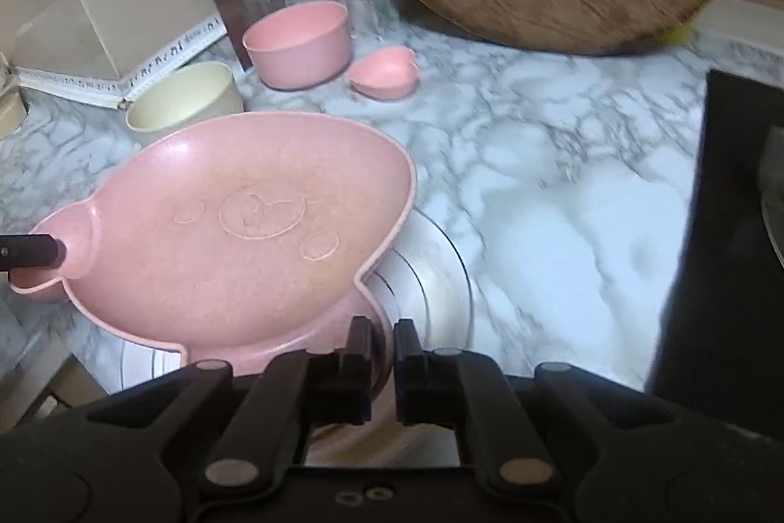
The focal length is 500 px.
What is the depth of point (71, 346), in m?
0.311
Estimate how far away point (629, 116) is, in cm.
37.1
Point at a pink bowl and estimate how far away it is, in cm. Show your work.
Position in the image: (297, 47)
Edges: (251, 58), (350, 34)
Span in the image = sqrt((350 - 251)^2 + (58 - 34)^2) = 102 px
Physical span: about 9.9 cm
Distance from the camera = focal length * physical span / span in the image = 500 * 9.9 / 102 = 48.5 cm
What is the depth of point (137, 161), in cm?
25.1
